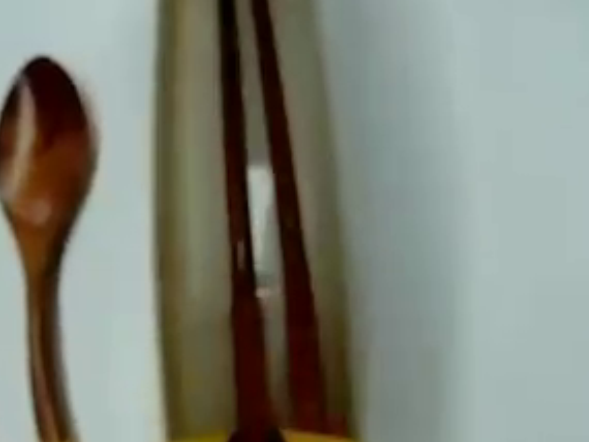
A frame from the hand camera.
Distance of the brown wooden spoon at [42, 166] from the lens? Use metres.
Approximately 0.120 metres.
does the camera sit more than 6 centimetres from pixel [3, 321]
Yes.
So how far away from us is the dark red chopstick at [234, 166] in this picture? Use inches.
Approximately 5.0 inches.
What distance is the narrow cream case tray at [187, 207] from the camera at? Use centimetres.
Approximately 13.0 centimetres.
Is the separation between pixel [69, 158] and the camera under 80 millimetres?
No.
